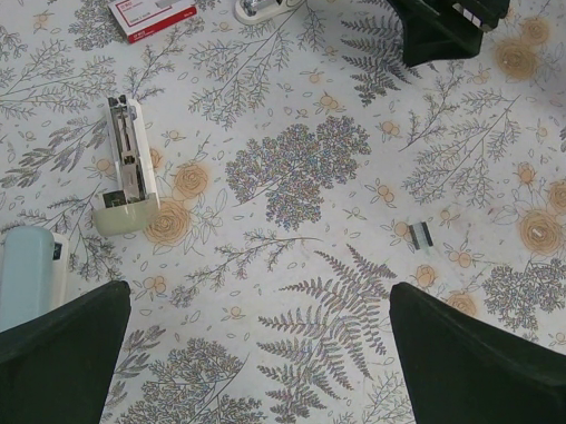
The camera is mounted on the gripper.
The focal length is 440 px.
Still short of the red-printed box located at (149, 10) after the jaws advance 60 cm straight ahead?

no

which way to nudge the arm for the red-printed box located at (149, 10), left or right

left

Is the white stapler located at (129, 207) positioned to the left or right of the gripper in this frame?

left

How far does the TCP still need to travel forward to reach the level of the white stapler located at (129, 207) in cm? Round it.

12 cm

